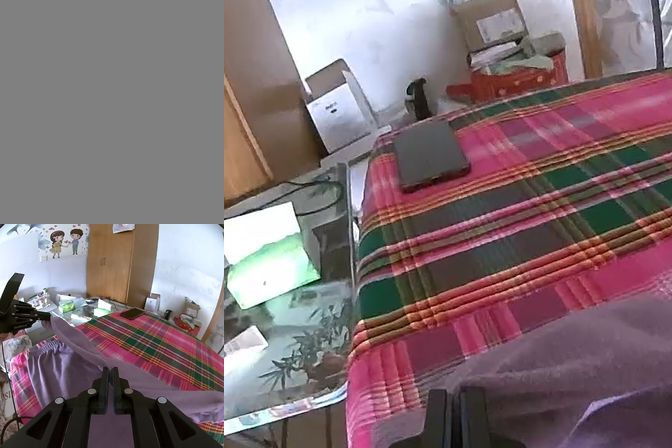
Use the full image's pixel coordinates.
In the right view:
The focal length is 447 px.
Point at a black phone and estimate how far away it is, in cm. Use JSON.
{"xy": [433, 154], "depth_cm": 50.3}
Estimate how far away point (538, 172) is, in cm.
43.5
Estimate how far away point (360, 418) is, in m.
0.28
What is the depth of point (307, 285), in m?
0.61
